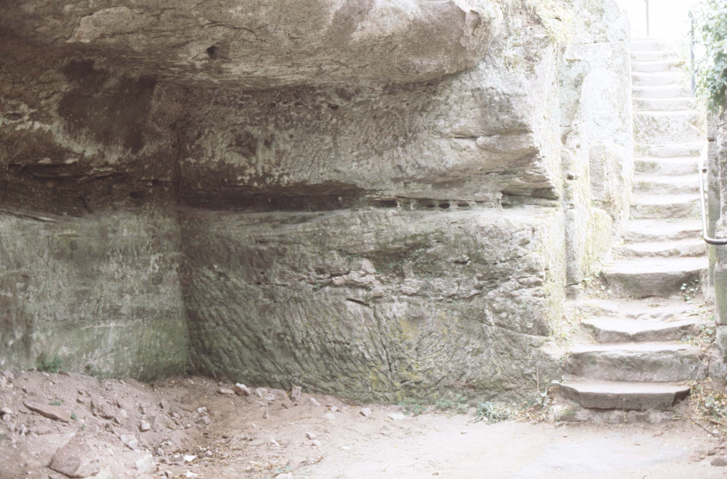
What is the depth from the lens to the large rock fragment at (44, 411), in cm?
365.2
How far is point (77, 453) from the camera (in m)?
3.28
